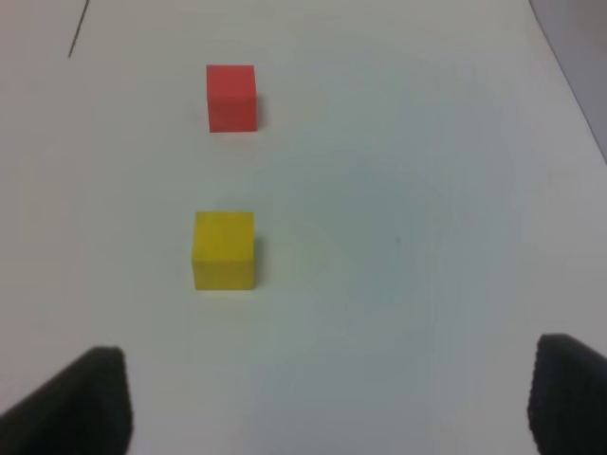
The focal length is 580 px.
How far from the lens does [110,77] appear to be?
21.27 inches

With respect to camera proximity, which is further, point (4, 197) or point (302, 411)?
point (4, 197)

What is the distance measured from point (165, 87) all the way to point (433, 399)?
36.0 centimetres

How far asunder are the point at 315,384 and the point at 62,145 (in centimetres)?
29.0

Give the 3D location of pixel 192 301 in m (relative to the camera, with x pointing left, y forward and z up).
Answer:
(0.078, 0.400, -0.051)

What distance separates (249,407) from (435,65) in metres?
0.40

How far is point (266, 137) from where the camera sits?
0.51 meters

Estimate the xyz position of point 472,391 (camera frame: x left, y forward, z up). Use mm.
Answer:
(-107, 374, -105)

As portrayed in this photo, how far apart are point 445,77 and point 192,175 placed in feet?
0.91

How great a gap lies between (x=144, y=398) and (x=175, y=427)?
0.03 m

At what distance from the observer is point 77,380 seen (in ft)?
0.33

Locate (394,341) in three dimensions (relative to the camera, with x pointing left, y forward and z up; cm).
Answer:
(-6.0, 39.2, -7.7)

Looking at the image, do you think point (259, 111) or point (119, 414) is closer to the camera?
point (119, 414)

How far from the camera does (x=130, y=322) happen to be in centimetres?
38.7

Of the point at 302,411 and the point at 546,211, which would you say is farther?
the point at 546,211

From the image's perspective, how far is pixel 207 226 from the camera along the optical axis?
394 mm

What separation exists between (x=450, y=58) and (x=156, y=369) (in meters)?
0.43

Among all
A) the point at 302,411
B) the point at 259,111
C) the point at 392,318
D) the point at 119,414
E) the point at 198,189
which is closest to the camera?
the point at 119,414

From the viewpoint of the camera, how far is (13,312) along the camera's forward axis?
1.265ft

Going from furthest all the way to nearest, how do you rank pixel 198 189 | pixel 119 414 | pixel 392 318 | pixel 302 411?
pixel 198 189
pixel 392 318
pixel 302 411
pixel 119 414

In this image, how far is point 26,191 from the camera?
1.477 feet

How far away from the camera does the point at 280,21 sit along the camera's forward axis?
0.62 m

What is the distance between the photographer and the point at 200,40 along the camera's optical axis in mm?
585
